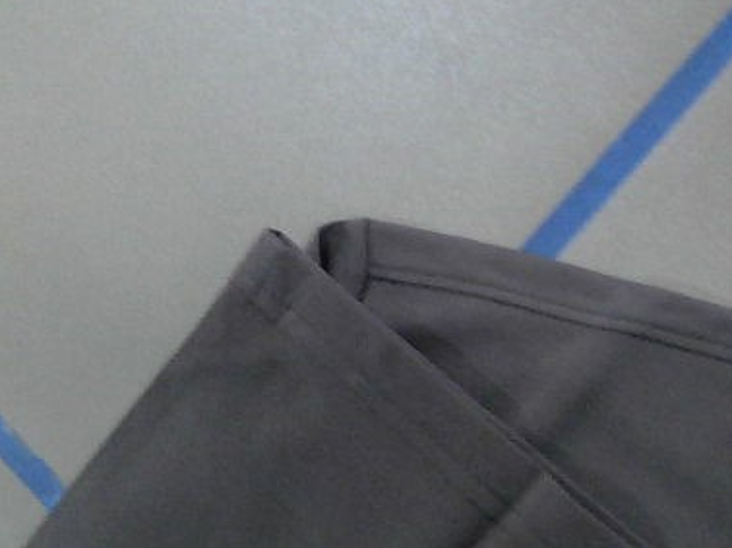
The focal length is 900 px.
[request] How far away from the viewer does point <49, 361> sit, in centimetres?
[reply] Depth: 29.6 centimetres.
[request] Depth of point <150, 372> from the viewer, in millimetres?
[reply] Looks like 286 millimetres.
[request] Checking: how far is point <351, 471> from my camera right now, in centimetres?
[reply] That's 26.4 centimetres.
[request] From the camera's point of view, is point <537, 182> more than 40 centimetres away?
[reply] nope
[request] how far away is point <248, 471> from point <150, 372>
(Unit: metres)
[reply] 0.046 metres or so.
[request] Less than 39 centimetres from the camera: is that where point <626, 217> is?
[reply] yep
